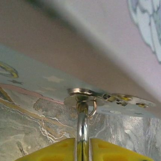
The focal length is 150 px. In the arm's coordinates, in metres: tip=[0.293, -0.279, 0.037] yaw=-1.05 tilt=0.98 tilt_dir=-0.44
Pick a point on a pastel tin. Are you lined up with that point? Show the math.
Pastel tin: at (115, 45)
Where the gripper would land if it went straight down: (57, 139)
Error right in the image ≈ -0.040 m (measured parallel to the ground, though from here the point appears right of the landing spot)
Error up in the image ≈ 0.043 m
Image right, in the arm's axes = (cos(yaw), sin(yaw)) = (cos(-1.05), sin(-1.05)) = (0.498, -0.867)
Image up, in the arm's axes = (-sin(yaw), cos(yaw)) = (0.867, 0.498)
Move = error right × image right + error up × image up = -0.040 × (0.498, -0.867) + 0.043 × (0.867, 0.498) = (0.017, 0.056) m
Goal = tip + move = (0.293, -0.279) + (0.017, 0.056) = (0.310, -0.223) m
Distance to move = √(0.017² + 0.056²) = 0.059 m
Lined up (within 0.02 m)? 0.059 ≥ 0.02, so no
